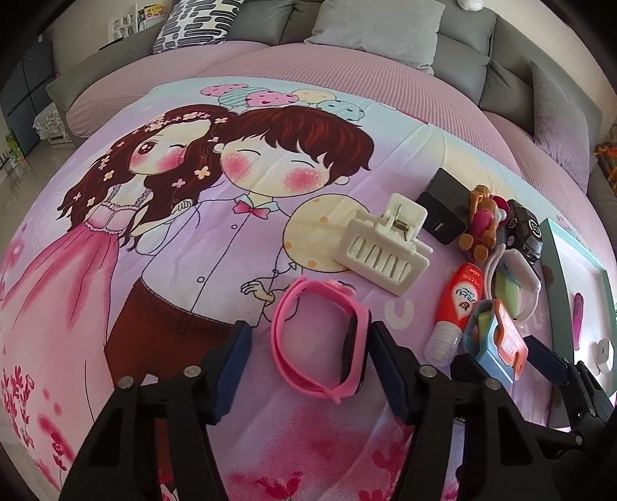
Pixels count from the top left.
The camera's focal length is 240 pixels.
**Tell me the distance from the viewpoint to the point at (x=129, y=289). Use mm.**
118 mm

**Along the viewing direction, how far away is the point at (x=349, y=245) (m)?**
0.134 m

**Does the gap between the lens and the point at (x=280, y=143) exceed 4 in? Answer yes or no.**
yes

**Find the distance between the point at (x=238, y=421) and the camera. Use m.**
0.096 m

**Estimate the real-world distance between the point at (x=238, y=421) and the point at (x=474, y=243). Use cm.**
18.7 cm

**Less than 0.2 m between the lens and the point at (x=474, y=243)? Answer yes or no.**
yes

